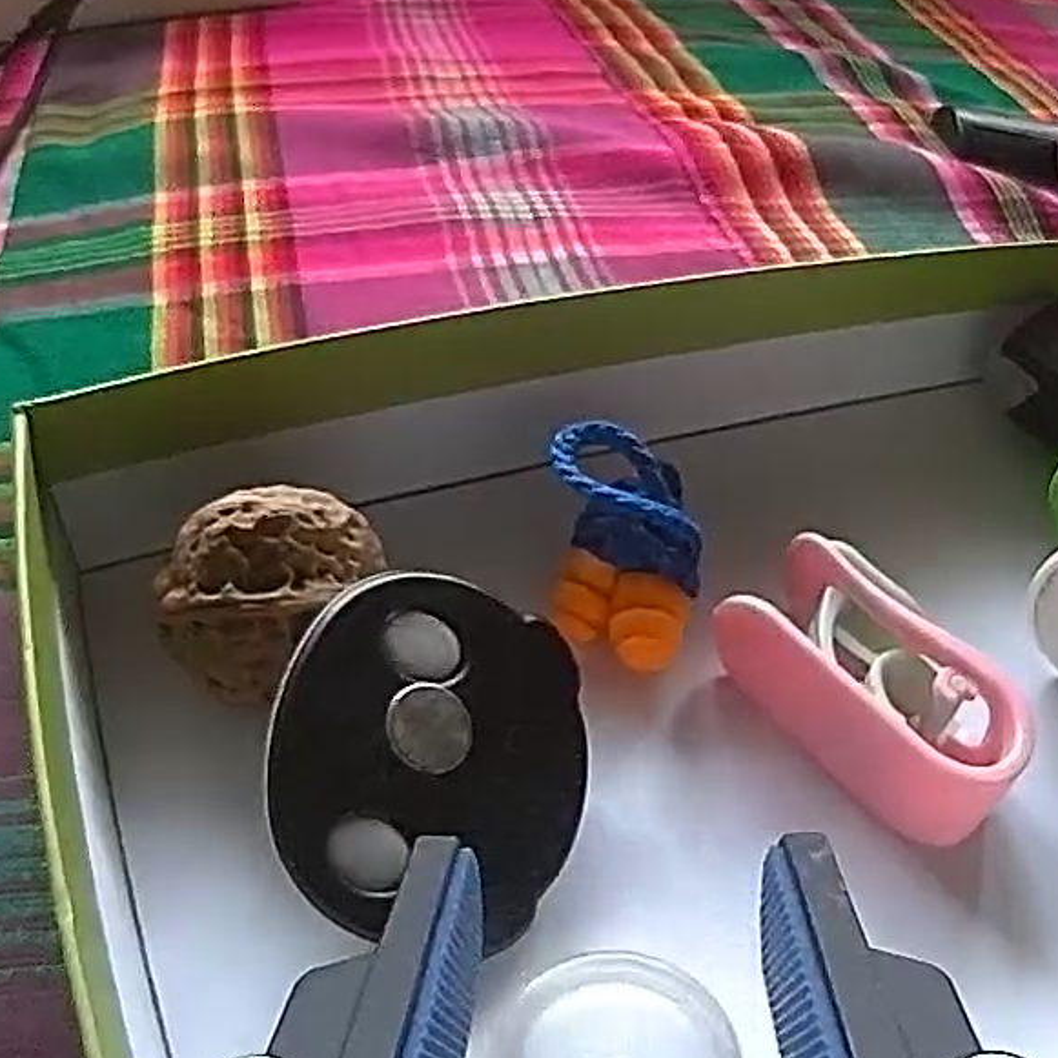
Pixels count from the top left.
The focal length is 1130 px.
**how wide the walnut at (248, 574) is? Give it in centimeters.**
~3.0 centimeters

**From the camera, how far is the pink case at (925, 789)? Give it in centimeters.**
~14.5 centimeters

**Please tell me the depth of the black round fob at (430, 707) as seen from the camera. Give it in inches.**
~5.2 inches

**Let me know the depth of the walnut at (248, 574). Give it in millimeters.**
~139 millimeters

